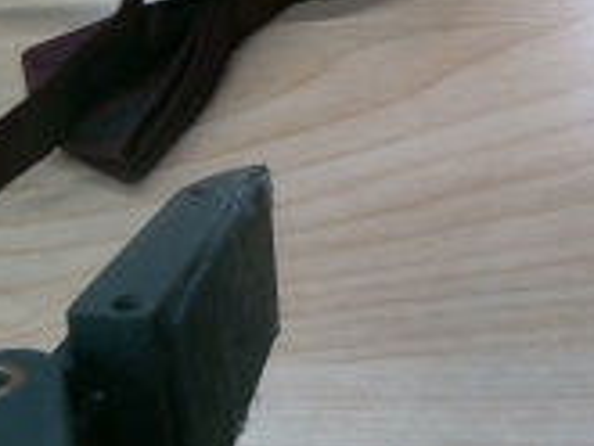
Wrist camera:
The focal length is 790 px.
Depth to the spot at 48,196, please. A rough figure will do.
approx. 8 in
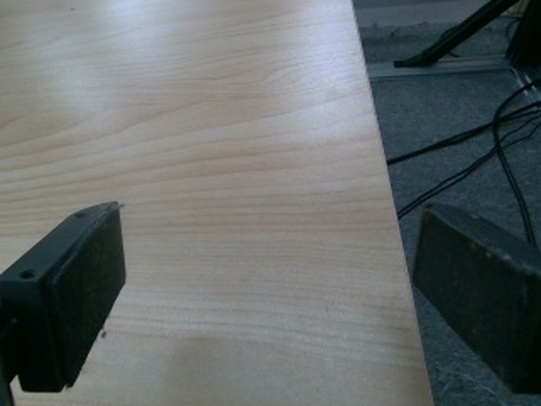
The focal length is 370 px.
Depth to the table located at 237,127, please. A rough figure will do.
approx. 7 in
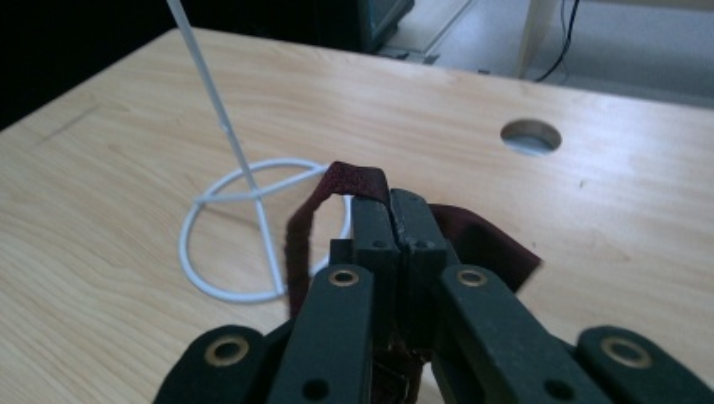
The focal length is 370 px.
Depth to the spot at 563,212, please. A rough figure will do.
approx. 10 in
